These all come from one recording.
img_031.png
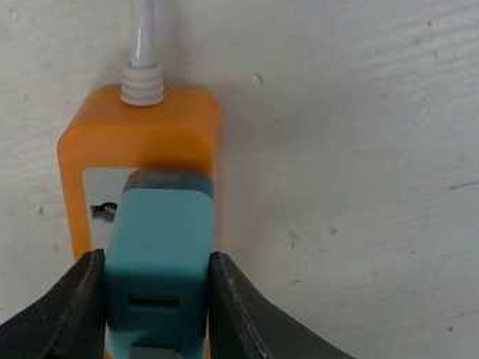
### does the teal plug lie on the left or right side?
left

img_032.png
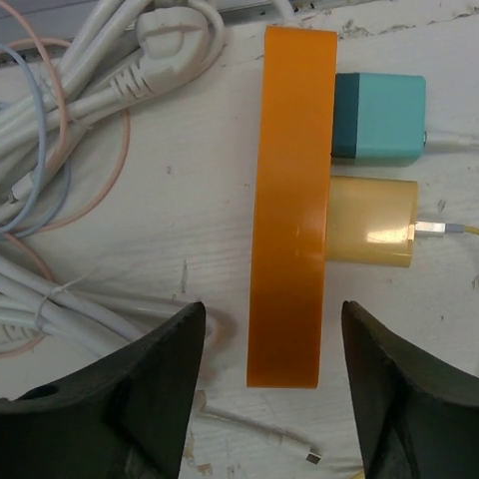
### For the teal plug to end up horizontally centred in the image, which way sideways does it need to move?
left

